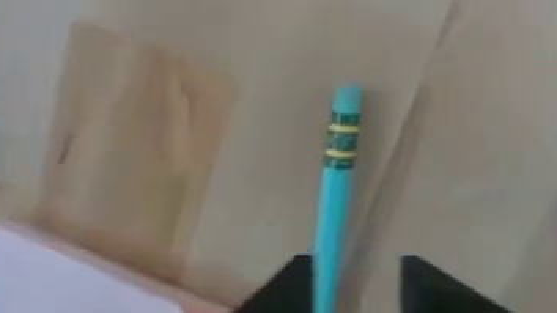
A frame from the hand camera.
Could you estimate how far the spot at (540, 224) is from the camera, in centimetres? 15.7
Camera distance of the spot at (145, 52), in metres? 0.149
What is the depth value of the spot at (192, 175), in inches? 6.2
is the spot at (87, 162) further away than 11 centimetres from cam Yes.
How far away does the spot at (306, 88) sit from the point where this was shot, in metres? 0.151
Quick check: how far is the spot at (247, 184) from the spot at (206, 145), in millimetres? 17
